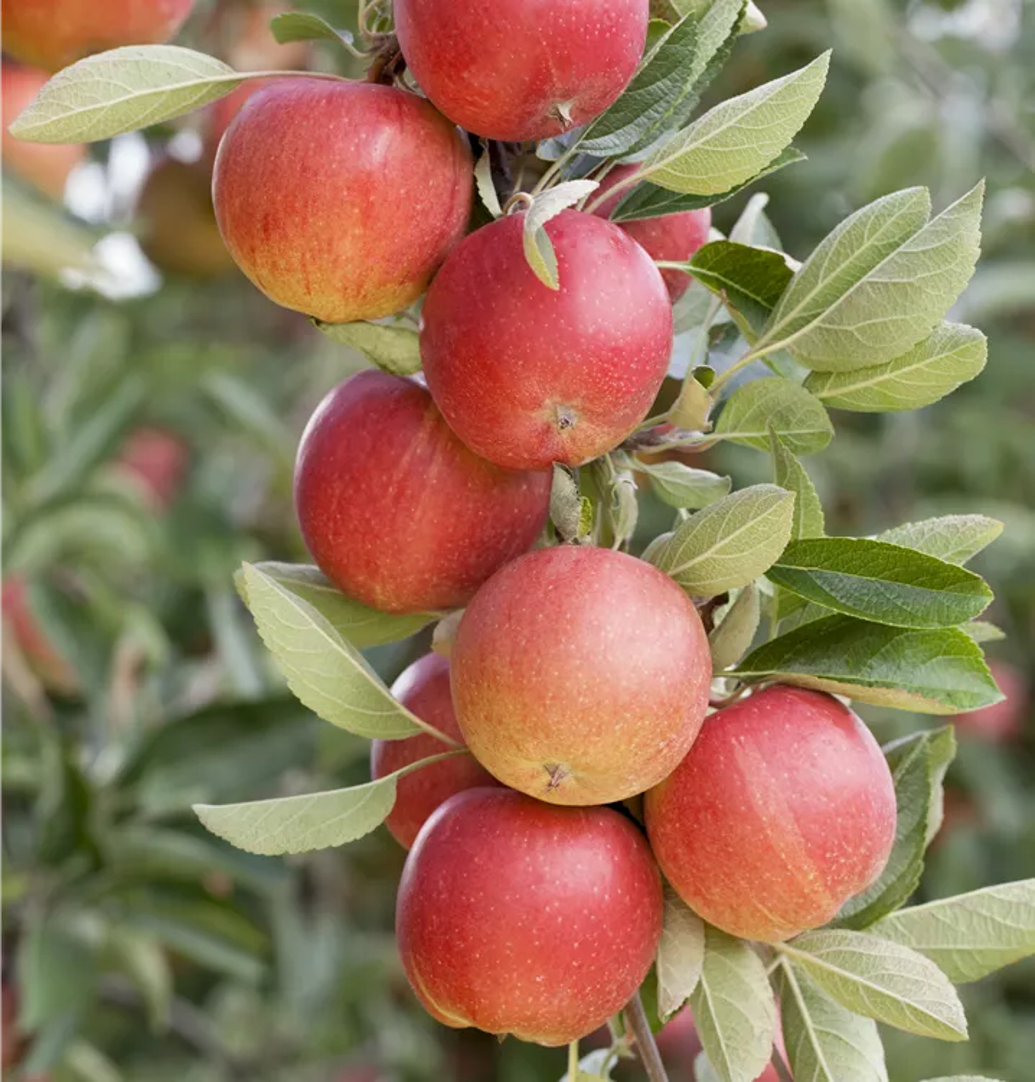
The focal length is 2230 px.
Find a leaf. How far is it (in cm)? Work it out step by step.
Pixel: (878, 665)
Endpoints: (754, 651), (991, 677)
Span in pixels = sqrt((991 - 754)^2 + (677 - 651)^2) = 238 px
Actual span ≈ 6.7 cm
Distance = focal length * actual span / span in pixels = 2230 * 6.7 / 238 = 62.8 cm
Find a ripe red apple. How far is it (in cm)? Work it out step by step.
Pixel: (528, 916)
Endpoints: (398, 902), (660, 928)
Span in pixels = sqrt((660 - 398)^2 + (928 - 902)^2) = 263 px
Actual span ≈ 7.5 cm
Distance = focal length * actual span / span in pixels = 2230 * 7.5 / 263 = 63.6 cm
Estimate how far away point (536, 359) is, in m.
0.613
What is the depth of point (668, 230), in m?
0.698
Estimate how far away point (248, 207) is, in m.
0.632
